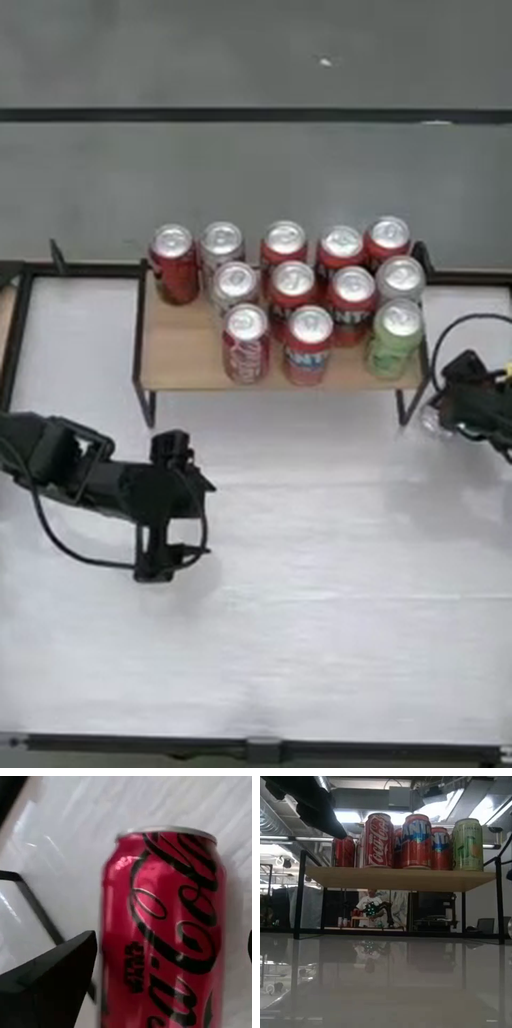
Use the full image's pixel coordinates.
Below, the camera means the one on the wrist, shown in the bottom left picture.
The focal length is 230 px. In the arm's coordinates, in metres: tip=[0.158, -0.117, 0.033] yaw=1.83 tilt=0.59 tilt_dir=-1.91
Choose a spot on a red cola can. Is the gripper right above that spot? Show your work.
Red cola can: at (165, 927)
Spot straight below the gripper: (175, 940)
Gap right in the image ≈ 0.002 m
Gap up in the image ≈ 0.009 m
Image right, in the arm's axes = (cos(yaw), sin(yaw)) = (cos(1.83), sin(1.83)) = (-0.256, 0.967)
Image up, in the arm's axes = (-sin(yaw), cos(yaw)) = (-0.967, -0.256)
Move = gap right × image right + gap up × image up = 0.002 × (-0.256, 0.967) + 0.009 × (-0.967, -0.256) = (-0.009, 0.000) m
Target = tip + move = (0.158, -0.117) + (-0.009, 0.000) = (0.149, -0.117) m
Length of the move = √((-0.009)² + 0.000²) = 0.009 m
Lined up (within 0.02 m)? 0.009 < 0.02, so yes
